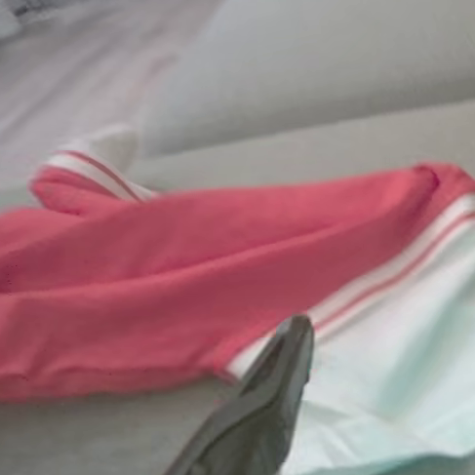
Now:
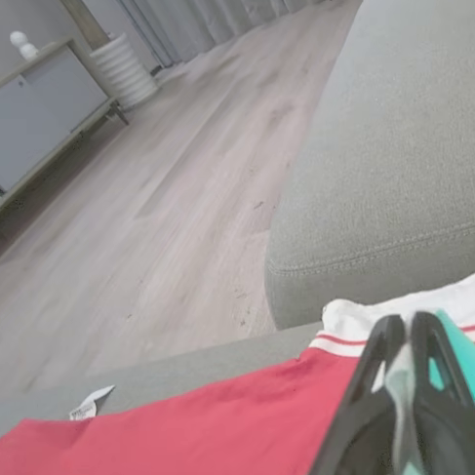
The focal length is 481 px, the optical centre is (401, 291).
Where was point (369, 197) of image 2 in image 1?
[247, 76]
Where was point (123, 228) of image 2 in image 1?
out of view
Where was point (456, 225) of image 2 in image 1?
[319, 100]
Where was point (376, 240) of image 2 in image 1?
[251, 107]
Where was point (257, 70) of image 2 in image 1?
[140, 24]
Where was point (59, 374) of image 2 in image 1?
out of view
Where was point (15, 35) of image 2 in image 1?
out of view
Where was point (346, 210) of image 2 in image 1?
[226, 84]
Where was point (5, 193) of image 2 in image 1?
out of view
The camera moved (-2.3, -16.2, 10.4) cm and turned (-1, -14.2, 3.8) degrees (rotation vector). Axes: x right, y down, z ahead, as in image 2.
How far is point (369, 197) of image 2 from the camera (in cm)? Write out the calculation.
Same point in image 1: (247, 76)
Lens distortion: small
With the camera's turn undone = (247, 76) rotated by (1, 14.2, -3.8) degrees = (357, 83)
Shift in y = 83 - 197 = -114 px
Pixels from centre = 83 - 291 = -208 px
Depth = (focal length · move down - pixels from centre · move ahead) / shift = (481 · (-16.2) - (-208) · 10.4) / (-114) = (-7792.2 - (-2163.2)) / (-114) = -5629 / (-114) = 49.4 cm
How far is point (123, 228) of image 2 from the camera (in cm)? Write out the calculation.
Same point in image 1: out of view, so can't triangulate
Estimated depth ≈ 163.8 cm
